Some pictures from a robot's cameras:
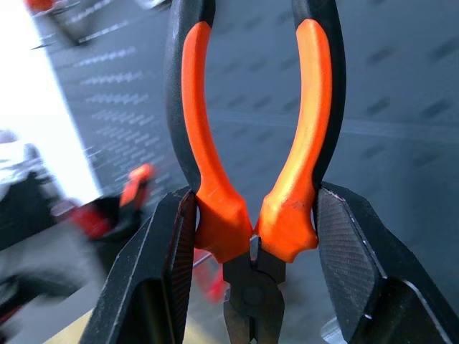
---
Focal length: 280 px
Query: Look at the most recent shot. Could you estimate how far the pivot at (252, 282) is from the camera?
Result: 3.7 in
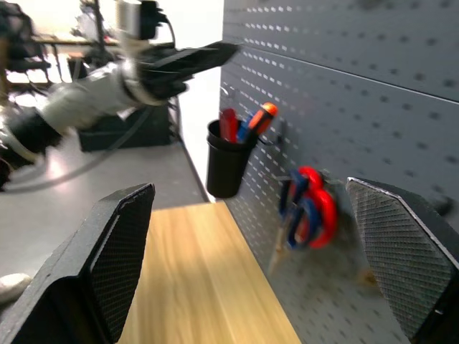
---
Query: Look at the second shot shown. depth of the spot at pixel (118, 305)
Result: 2.8 in
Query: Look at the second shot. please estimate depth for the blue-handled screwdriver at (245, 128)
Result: 15.9 in
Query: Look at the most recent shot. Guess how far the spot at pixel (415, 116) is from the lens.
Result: 8.7 in
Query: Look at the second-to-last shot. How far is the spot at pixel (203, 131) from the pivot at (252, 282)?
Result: 2.0 in
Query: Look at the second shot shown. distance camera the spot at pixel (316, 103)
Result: 13.1 in
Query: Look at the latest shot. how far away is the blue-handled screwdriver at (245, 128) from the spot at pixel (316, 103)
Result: 4.2 in
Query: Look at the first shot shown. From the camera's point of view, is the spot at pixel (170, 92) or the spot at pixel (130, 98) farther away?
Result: the spot at pixel (130, 98)
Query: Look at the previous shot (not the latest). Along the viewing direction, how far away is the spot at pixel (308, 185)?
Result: 3.4 in
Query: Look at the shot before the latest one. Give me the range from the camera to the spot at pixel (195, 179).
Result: 3.4 in
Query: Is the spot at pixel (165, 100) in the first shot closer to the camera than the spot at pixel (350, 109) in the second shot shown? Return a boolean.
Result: true
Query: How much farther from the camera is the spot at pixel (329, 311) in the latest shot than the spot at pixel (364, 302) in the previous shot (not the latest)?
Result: 11.5 in
